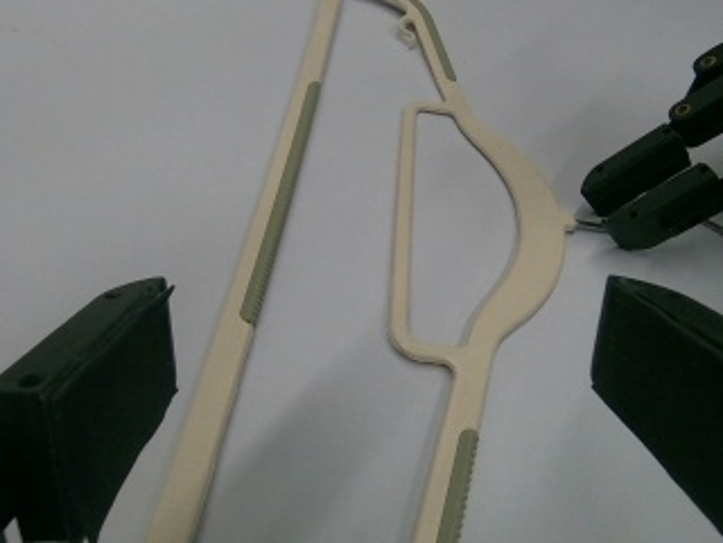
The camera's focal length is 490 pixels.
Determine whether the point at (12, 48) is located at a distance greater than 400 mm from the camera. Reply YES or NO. NO
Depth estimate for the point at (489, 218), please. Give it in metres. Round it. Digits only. 0.22
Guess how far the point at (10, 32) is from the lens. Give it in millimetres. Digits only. 263
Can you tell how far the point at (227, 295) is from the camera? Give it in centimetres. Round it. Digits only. 17
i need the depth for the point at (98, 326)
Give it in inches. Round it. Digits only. 3
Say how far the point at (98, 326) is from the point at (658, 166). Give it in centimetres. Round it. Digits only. 22
